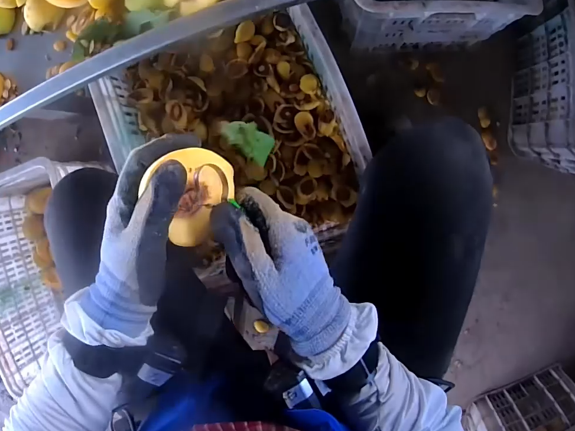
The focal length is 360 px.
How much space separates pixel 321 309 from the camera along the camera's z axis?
0.266m

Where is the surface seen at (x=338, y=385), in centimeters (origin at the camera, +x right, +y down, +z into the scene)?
(5.2, 14.2, 28.3)

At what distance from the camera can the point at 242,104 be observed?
583 millimetres

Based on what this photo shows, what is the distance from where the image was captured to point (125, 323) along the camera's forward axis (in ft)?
0.826

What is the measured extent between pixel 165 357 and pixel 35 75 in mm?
389

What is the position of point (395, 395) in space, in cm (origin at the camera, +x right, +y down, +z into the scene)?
(10.6, 15.5, 28.4)

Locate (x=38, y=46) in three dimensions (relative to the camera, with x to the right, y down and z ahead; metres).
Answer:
(-0.311, -0.225, 0.352)

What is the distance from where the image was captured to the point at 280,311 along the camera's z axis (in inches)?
10.26

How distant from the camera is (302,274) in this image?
260mm

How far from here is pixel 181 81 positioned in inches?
21.73

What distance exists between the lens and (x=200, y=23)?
0.944 feet

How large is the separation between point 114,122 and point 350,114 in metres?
0.354

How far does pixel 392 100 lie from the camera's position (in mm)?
713

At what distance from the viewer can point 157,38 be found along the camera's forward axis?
11.55 inches
